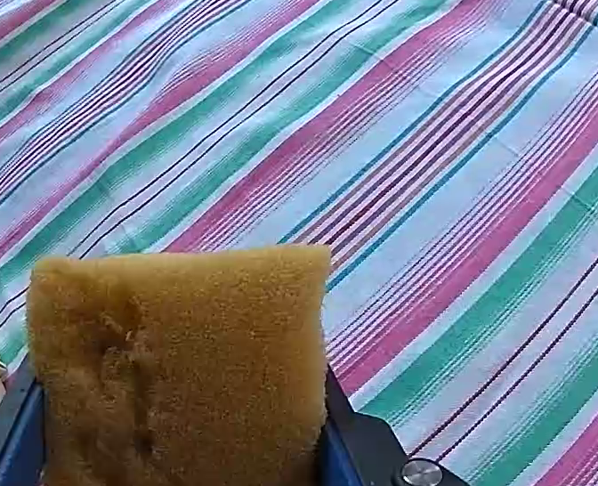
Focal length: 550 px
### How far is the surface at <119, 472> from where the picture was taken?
Around 3.7 inches.

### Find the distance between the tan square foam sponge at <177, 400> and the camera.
Around 3.7 inches.

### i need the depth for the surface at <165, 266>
Around 3.9 inches.

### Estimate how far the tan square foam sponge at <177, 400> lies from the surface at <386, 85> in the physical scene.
Around 8.1 inches.

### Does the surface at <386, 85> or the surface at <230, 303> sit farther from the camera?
The surface at <386, 85>.

